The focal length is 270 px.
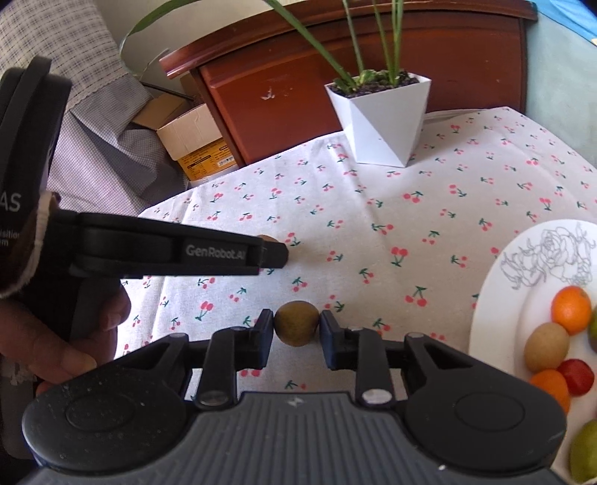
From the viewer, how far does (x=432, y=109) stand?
0.30 m

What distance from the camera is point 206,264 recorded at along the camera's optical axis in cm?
10.0

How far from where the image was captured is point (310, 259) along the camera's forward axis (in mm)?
213

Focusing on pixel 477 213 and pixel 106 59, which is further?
pixel 106 59

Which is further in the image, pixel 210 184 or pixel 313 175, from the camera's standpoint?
pixel 210 184

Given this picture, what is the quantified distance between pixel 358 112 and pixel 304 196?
0.10m

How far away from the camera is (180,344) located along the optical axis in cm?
8.1

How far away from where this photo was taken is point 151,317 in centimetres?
22.0

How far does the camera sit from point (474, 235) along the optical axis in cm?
17.7

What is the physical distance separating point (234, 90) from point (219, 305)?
0.776ft

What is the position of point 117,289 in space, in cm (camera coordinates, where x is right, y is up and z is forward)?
(-9.5, -2.1, 12.7)

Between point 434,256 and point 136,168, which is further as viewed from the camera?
point 136,168

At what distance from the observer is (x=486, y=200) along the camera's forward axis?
19.3cm

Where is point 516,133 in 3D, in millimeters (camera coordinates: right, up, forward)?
(275, 146, 237)

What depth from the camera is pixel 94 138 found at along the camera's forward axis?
0.35m

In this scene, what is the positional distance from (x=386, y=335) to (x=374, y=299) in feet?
0.09

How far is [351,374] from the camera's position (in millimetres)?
146

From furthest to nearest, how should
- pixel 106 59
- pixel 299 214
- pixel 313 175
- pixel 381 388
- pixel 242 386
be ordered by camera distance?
pixel 106 59 > pixel 313 175 > pixel 299 214 > pixel 242 386 > pixel 381 388

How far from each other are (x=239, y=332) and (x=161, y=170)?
18.57 inches

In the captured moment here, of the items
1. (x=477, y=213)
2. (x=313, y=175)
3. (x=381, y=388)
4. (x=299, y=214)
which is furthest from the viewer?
(x=313, y=175)

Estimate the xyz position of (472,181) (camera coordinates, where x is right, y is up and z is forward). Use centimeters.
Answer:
(16.4, 6.4, 21.2)

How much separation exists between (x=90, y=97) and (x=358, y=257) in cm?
49.5

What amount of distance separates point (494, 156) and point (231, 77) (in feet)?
0.98
